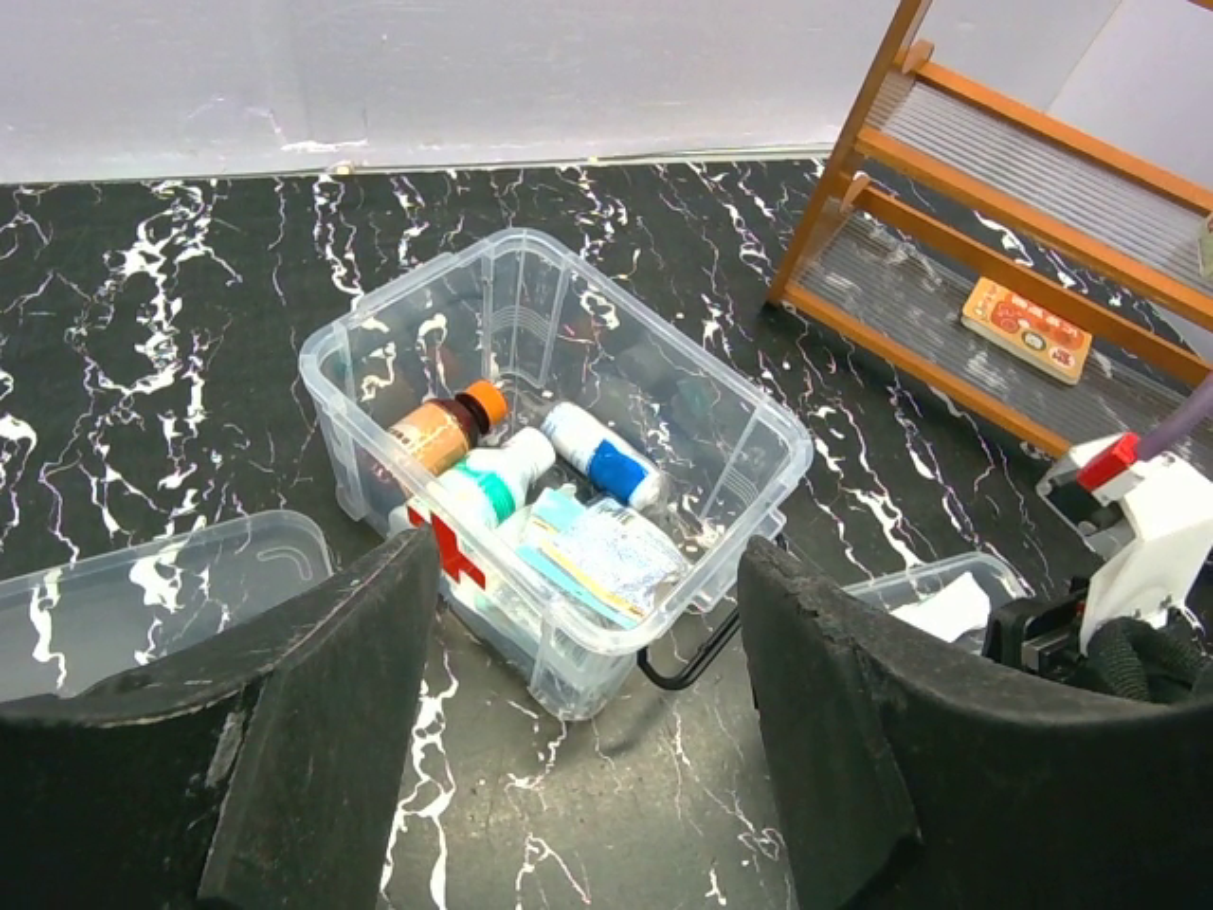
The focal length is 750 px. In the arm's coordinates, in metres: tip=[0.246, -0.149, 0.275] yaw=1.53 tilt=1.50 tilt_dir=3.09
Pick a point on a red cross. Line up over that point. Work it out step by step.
Red cross: at (457, 564)
Where the gripper would land: (492, 814)
Error right in the picture ≈ -0.030 m
Error up in the picture ≈ 0.105 m
Picture right, in the arm's axes = (cos(yaw), sin(yaw)) = (cos(1.53), sin(1.53)) = (0.041, 0.999)
Picture up, in the arm's axes = (-sin(yaw), cos(yaw)) = (-0.999, 0.041)
Move = error right × picture right + error up × picture up = -0.030 × (0.041, 0.999) + 0.105 × (-0.999, 0.041) = (-0.106, -0.026) m
Goal = tip + move = (0.246, -0.149) + (-0.106, -0.026) = (0.140, -0.175) m
Length of the move = √((-0.106)² + (-0.026)²) = 0.109 m
Lined up to begin with (within 0.02 m)? 0.109 ≥ 0.02, so no
